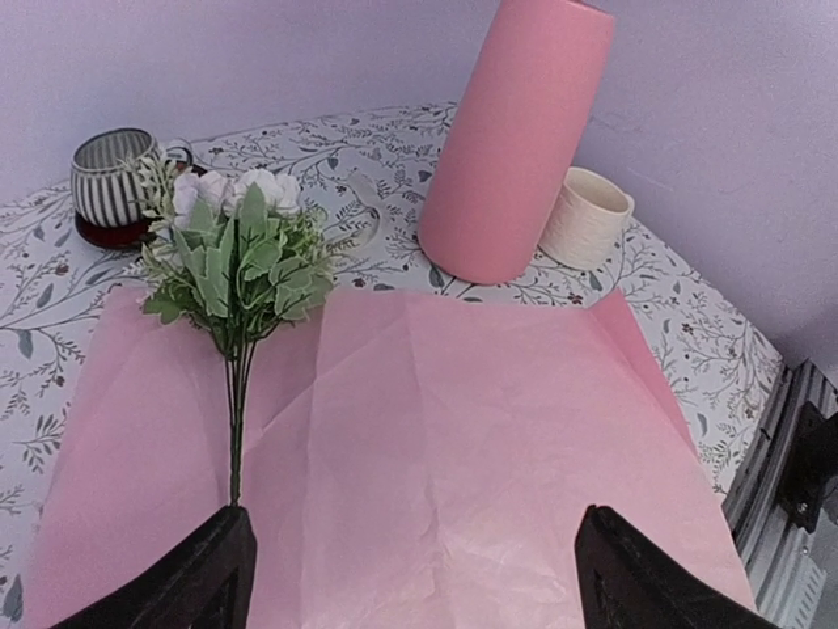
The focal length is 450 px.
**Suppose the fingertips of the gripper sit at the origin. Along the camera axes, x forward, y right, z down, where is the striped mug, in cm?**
(23.7, -27.7, -15.4)

